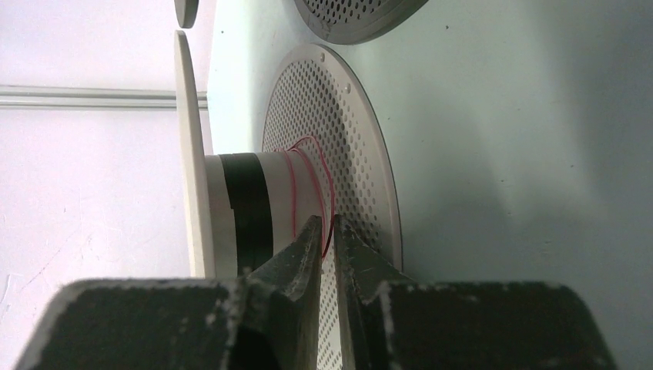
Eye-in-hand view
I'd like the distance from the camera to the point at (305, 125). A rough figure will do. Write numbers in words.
eighteen centimetres

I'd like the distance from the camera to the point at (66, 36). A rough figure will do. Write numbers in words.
fifty-one centimetres

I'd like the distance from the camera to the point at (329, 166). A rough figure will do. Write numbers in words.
sixteen centimetres

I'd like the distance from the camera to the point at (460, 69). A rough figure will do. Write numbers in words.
nine centimetres

